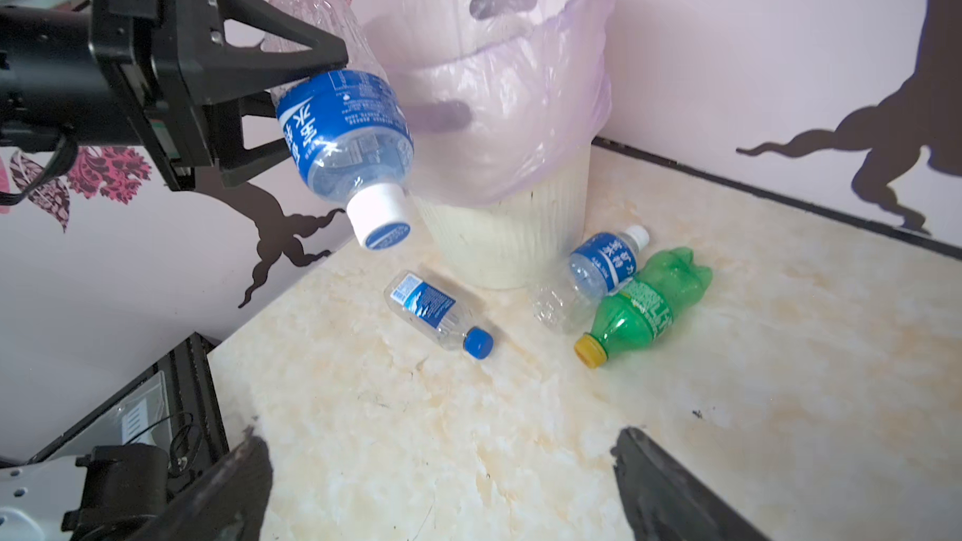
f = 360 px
The lateral move that lines the hand up with the bin near (531, 209) is 10.1 cm to the right.
Along the tool axis, the bin near (531, 209) sits beyond the tool tip by 29.6 cm.
